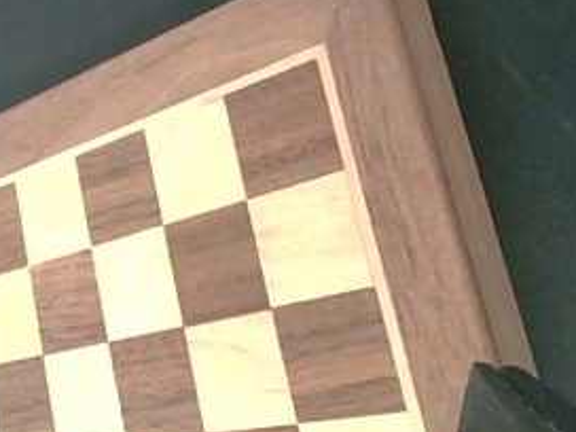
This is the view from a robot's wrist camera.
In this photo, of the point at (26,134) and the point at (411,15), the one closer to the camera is the point at (411,15).
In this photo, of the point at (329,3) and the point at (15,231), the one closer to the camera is the point at (329,3).
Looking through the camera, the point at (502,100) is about 21.6 centimeters away.
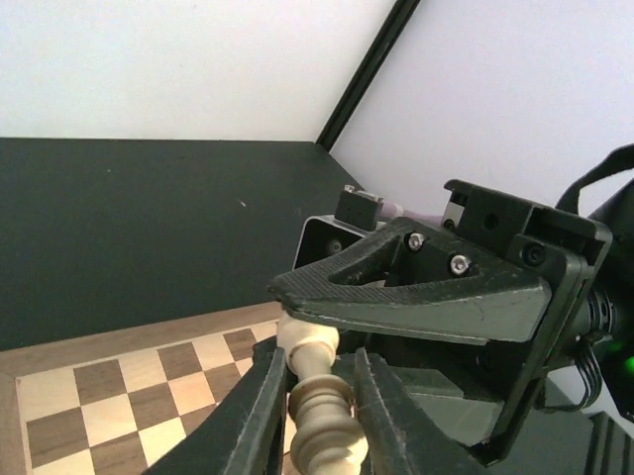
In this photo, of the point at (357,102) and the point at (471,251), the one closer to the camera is the point at (471,251).
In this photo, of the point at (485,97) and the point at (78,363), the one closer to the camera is the point at (78,363).
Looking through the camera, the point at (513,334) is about 11.8 centimeters away.
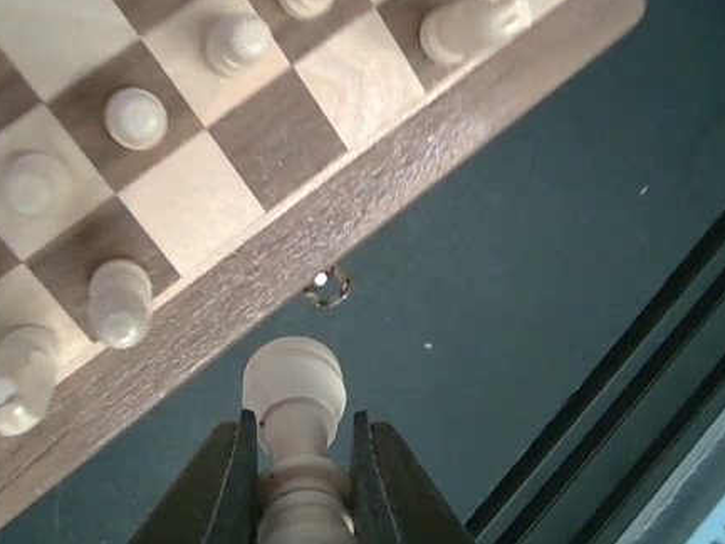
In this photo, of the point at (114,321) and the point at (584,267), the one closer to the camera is the point at (114,321).
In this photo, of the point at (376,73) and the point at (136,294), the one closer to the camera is the point at (136,294).
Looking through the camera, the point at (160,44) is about 17.0 centimeters away.
